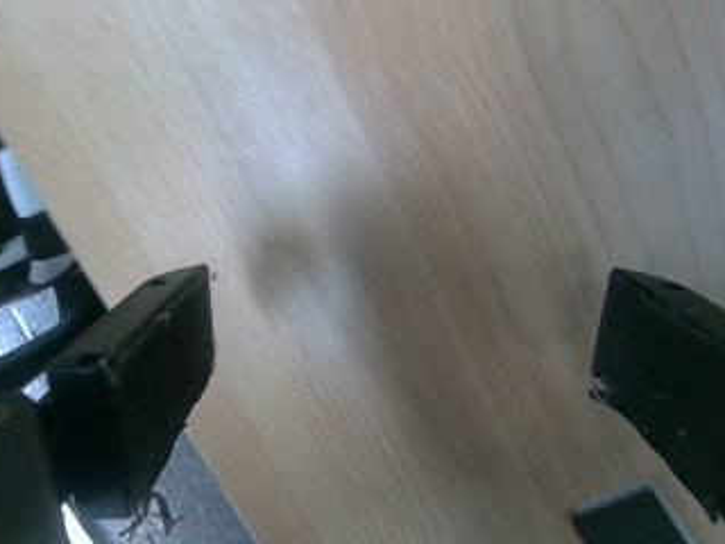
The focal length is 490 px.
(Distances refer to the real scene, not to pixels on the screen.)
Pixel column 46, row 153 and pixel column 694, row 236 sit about 14.5 cm from each other.
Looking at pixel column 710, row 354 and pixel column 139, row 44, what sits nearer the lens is pixel column 710, row 354.
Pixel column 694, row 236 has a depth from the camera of 10.1 cm.
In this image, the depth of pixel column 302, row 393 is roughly 12.4 cm.
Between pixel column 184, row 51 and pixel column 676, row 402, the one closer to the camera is pixel column 676, row 402.
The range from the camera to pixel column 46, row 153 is 11.4 cm.
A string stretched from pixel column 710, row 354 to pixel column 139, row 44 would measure 11.9 cm.
